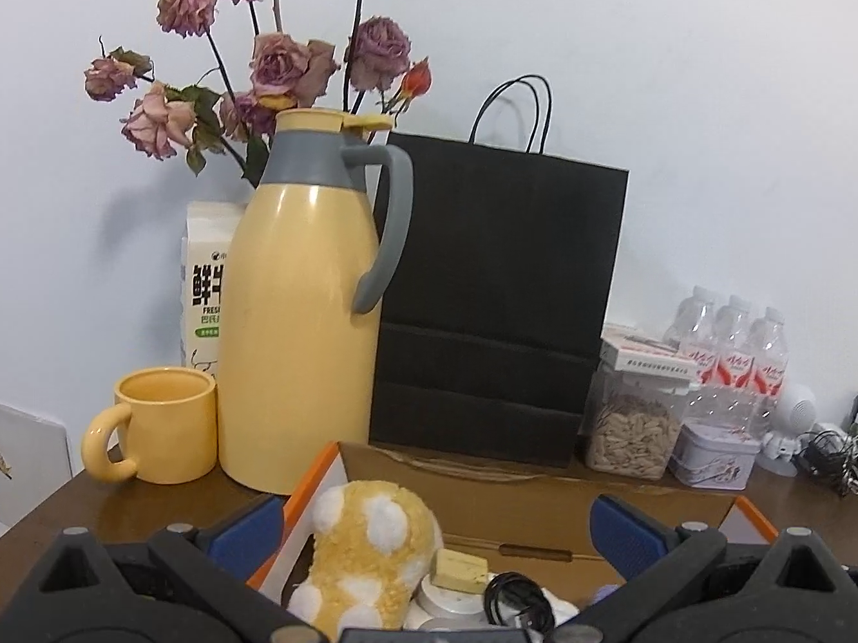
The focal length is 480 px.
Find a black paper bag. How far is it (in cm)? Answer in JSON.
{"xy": [493, 311], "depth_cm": 48.9}
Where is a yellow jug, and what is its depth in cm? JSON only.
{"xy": [305, 336], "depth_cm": 35.0}
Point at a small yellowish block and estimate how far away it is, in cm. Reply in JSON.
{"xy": [459, 569], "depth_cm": 25.6}
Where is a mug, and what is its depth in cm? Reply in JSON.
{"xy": [163, 422], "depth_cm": 34.4}
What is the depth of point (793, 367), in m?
0.60
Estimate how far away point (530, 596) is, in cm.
25.3
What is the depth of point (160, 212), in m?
0.57
